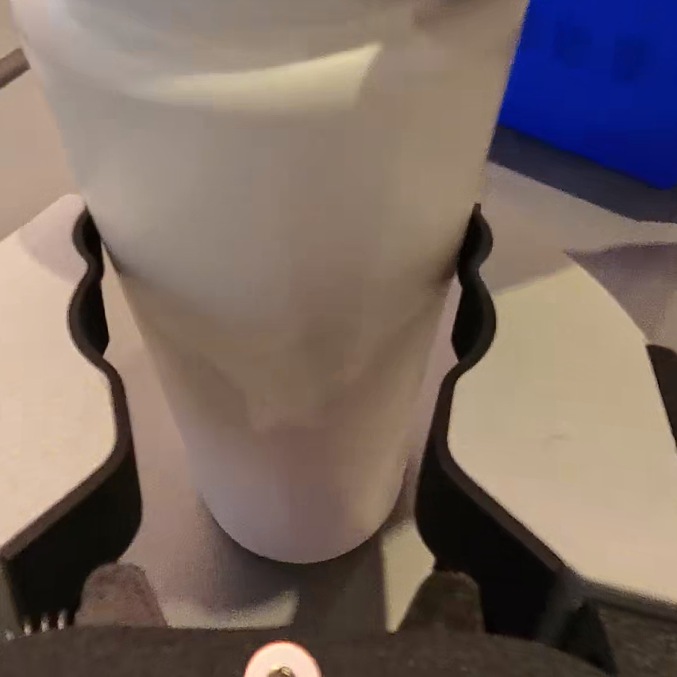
Is the spot at (314, 419) nearer the camera than the bottle at pixel (270, 176), or is it the reverse? -> The bottle at pixel (270, 176)
Is the camera closer to the spot at (355, 4) than to the spot at (66, 118)? Return a boolean. -> True
Range to the spot at (290, 471)? -> 14.6cm
Quick check: how far is the bottle at pixel (270, 176) from the spot at (355, 4)? -> 2.2cm
Let me know the depth of the spot at (119, 491). -> 7.4cm
